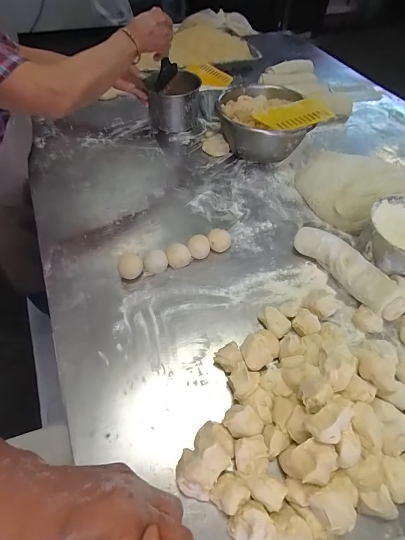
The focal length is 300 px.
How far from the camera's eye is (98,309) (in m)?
0.51

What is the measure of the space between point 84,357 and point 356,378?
390 millimetres

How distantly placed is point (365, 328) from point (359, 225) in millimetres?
230

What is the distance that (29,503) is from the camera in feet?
0.73

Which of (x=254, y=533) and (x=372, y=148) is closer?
(x=254, y=533)

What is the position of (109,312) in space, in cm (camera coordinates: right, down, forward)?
(-15.6, 7.0, 50.5)

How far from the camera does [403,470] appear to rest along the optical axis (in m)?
0.37

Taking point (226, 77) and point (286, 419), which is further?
point (226, 77)

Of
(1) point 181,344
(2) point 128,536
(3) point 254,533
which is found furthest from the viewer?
(1) point 181,344

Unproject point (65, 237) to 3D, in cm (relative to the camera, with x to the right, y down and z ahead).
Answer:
(-27.0, -6.4, 59.5)

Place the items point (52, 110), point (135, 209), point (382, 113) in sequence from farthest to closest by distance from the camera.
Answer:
point (382, 113) > point (135, 209) > point (52, 110)

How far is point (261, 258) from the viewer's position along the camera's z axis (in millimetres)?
593

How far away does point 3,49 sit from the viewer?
1.606 feet

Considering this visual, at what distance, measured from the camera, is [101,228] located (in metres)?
0.62

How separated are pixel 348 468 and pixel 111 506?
280 millimetres

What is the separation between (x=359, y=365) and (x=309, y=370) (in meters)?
0.09

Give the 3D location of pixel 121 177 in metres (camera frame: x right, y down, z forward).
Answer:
(-0.190, -0.218, 0.711)

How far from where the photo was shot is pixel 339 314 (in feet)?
1.71

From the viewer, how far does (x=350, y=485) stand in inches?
14.06

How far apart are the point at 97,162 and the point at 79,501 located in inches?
27.45

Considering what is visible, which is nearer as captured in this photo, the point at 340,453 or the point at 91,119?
the point at 340,453

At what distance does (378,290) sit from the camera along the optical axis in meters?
0.49

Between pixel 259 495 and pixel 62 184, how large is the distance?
69.8 centimetres
